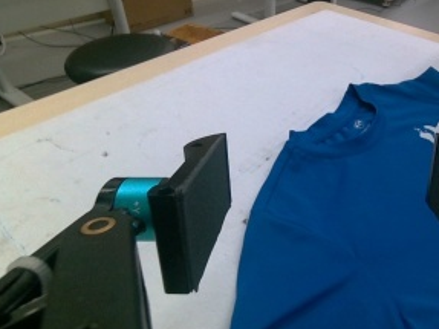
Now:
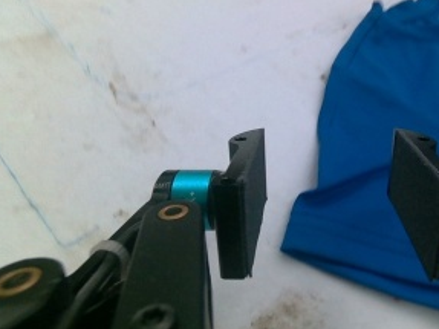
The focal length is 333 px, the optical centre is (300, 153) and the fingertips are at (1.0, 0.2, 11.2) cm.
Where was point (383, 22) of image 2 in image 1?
[299, 148]
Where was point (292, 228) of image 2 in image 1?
out of view
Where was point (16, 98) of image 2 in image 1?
out of view
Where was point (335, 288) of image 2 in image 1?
out of view
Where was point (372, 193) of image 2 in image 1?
out of view
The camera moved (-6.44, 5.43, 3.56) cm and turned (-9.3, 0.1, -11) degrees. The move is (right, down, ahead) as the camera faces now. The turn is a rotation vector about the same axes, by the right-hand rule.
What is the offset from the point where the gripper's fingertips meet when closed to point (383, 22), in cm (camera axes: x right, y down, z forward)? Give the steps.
Match in image 1: (299, 148)
Lens distortion: small
Without the rotation = (299, 148) rotated by (9.3, -0.1, 11) degrees = (305, 94)
Shift in x = 305 - 383 = -78 px
Pixels from centre = 305 - 300 = 5 px
Depth = (focal length * move right - pixels from centre * move ahead) / shift = (333 * (-6.44) - 5 * 3.56) / (-78) = (-2144.52 - 17.8) / (-78) = -2162.32 / (-78) = 27.7 cm
Right of the camera = (x - centre x) * depth / focal length = (383 - 300) * 27.7 / 333 = 6.9 cm
Down from the camera = (y - centre y) * depth / focal length = (22 - 153) * 27.7 / 333 = -10.9 cm
Offset = (right, down, depth) - fingertips = (6.9, -10.9, 27.7) - (1.0, 0.2, 11.2) = (5.9, -11.1, 16.5) cm
If I closed now, would that point be between the fingertips? no
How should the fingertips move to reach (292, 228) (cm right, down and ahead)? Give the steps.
Match in image 1: out of view, so can't triangulate
Depth ~ 15.0 cm
Right of the camera = (x - centre x) * depth / focal length = (292 - 300) * 15.0 / 333 = -0.4 cm
Down from the camera = (y - centre y) * depth / focal length = (228 - 153) * 15.0 / 333 = 3.4 cm
Offset = (right, down, depth) - fingertips = (-0.4, 3.4, 15.0) - (1.0, 0.2, 11.2) = (-1.4, 3.2, 3.8) cm
If I closed now, would that point be between the fingertips? no
